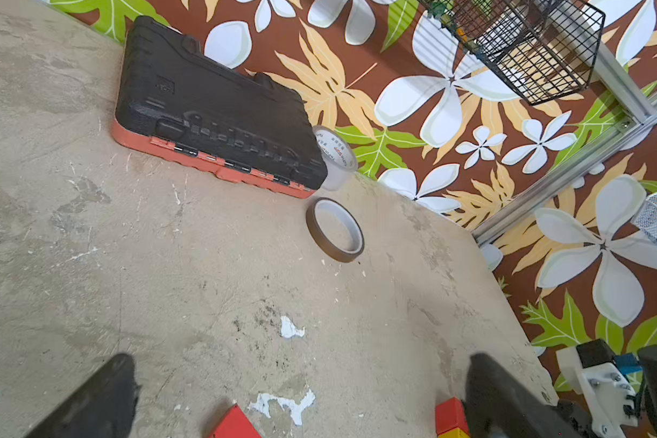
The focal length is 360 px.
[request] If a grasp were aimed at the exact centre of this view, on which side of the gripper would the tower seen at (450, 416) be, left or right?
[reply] Right
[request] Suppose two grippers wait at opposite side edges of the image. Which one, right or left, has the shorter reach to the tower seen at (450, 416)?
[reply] Right
